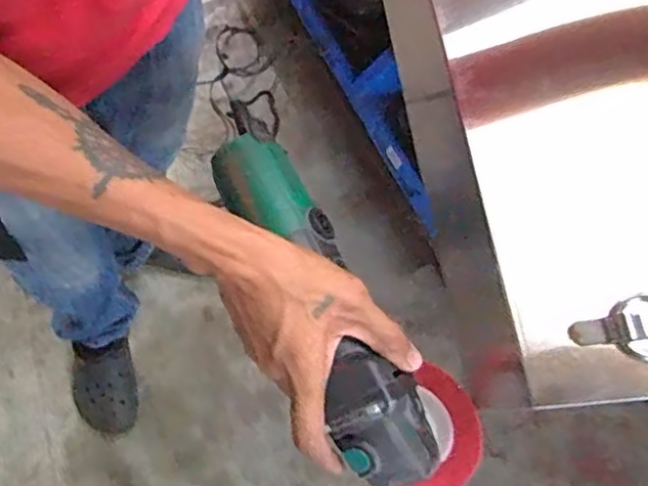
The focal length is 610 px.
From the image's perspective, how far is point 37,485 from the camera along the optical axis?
1.046 metres

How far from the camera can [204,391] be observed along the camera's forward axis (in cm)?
112.3

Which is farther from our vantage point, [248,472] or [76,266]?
[248,472]

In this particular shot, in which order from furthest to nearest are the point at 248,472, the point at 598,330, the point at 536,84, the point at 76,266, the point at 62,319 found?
the point at 248,472 > the point at 62,319 > the point at 76,266 > the point at 536,84 > the point at 598,330

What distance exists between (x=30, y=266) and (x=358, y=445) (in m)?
0.440

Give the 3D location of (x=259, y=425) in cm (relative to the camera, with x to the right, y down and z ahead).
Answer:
(-12.3, 32.2, 111.5)

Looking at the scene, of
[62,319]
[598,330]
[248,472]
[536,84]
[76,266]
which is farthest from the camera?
[248,472]

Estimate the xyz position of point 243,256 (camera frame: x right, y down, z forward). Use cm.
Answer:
(-5.0, 0.7, 36.2)

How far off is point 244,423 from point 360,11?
32.24 inches

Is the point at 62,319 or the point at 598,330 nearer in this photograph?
the point at 598,330

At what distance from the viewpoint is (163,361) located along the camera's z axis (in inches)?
44.19

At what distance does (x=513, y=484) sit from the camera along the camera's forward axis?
44.84 inches

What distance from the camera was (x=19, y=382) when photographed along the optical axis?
1092 mm

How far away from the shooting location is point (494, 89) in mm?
404

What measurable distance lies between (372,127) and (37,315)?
72.6 centimetres

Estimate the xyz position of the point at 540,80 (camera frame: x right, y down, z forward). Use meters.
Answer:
(0.136, -0.106, 0.401)

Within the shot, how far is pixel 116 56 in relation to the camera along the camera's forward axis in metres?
0.527

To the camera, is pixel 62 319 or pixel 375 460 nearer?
pixel 375 460

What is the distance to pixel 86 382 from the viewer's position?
3.530 ft

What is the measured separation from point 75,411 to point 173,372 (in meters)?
0.190

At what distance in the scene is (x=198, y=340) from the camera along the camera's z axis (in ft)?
3.777

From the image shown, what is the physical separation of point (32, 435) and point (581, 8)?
1078mm

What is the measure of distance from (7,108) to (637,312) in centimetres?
35.7
